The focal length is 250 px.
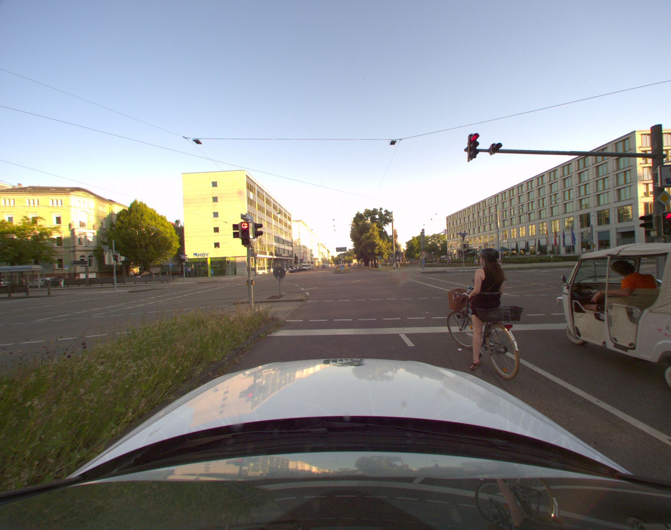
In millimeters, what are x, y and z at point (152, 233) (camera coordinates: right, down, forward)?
(-36254, -5675, 48554)

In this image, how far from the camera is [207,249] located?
5468 centimetres

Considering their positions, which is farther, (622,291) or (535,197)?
(535,197)

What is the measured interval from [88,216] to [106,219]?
434 cm

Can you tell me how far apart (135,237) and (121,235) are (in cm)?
201

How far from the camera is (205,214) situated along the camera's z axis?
54.7 metres

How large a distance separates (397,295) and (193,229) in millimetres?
55777

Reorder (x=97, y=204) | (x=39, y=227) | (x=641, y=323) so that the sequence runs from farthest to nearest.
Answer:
(x=97, y=204) > (x=39, y=227) > (x=641, y=323)

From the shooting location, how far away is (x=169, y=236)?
52.1 meters

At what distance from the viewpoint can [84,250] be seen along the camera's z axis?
45.4m

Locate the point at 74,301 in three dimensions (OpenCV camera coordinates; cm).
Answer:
(-1772, 247, 1671)

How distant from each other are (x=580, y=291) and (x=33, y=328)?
15381 millimetres

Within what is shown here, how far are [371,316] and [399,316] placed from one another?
0.80 meters

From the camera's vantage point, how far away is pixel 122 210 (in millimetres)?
47753

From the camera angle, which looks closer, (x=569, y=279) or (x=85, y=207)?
(x=569, y=279)

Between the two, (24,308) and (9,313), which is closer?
(9,313)

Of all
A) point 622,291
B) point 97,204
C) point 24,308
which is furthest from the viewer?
point 97,204

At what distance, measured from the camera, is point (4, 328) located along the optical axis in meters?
9.10

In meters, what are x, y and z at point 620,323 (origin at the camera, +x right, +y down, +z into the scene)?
(3.81, 0.80, 3.41)

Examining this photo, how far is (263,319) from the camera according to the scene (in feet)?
20.1

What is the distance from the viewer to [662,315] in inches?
115

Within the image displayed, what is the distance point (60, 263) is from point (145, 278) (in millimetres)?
25925

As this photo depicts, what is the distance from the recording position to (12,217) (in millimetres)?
43616
